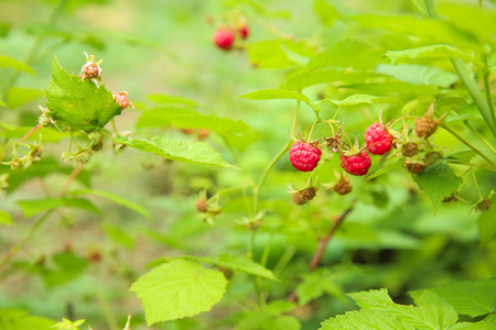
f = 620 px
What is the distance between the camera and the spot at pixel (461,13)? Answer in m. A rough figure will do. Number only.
0.27
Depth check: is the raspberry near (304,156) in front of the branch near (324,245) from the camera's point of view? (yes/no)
Yes.
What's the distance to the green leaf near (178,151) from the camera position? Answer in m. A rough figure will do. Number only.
0.35
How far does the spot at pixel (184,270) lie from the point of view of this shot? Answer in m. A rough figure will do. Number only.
0.38
